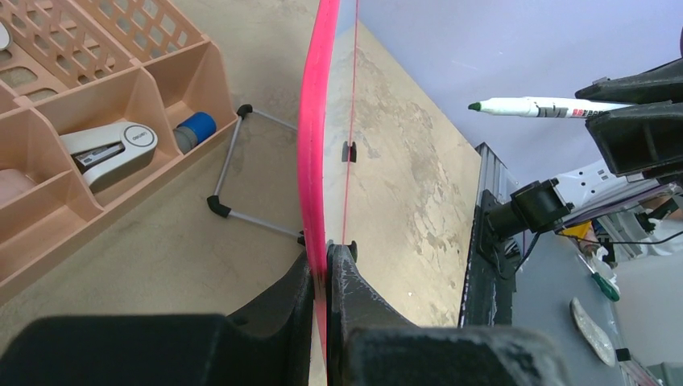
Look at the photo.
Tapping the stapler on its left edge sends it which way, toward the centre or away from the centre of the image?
toward the centre
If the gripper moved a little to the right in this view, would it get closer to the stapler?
no
